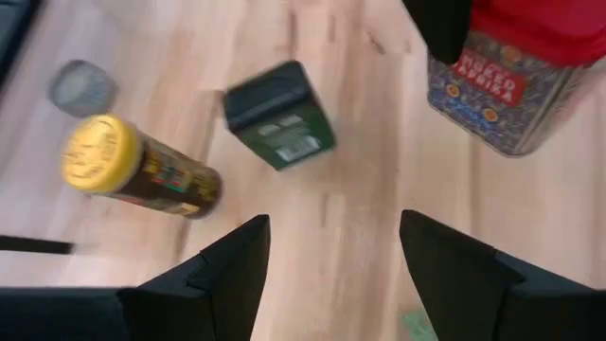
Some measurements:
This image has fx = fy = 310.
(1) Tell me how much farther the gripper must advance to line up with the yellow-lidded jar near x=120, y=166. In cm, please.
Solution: Only counting the approach direction, the yellow-lidded jar near x=120, y=166 is forward of the fingertip plane by 7 centimetres.
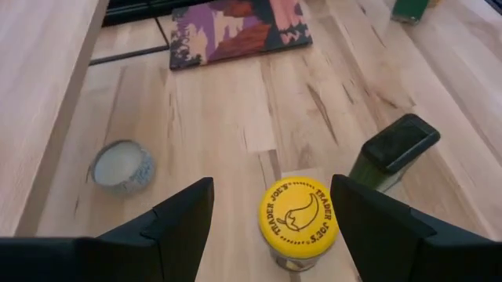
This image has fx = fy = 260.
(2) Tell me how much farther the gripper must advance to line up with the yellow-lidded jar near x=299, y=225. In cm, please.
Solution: Only counting the approach direction, the yellow-lidded jar near x=299, y=225 is forward of the fingertip plane by 2 centimetres.
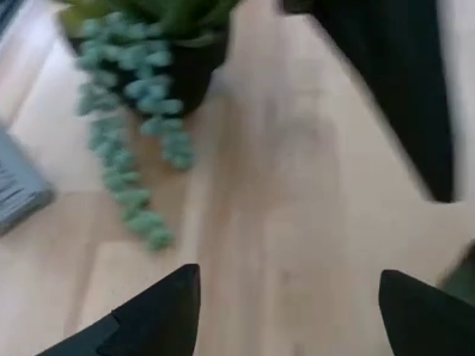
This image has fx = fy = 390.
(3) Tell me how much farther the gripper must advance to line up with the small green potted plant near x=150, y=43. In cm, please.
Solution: Only counting the approach direction, the small green potted plant near x=150, y=43 is forward of the fingertip plane by 12 centimetres.
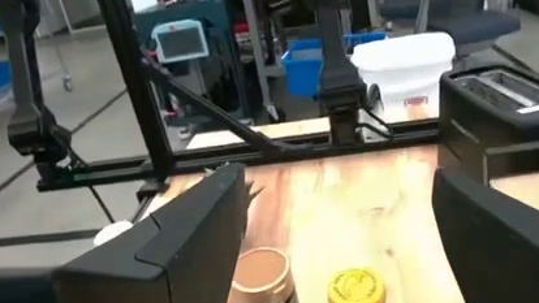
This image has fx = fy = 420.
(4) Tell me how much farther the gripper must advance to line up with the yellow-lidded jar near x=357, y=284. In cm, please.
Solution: Only counting the approach direction, the yellow-lidded jar near x=357, y=284 is forward of the fingertip plane by 19 centimetres.
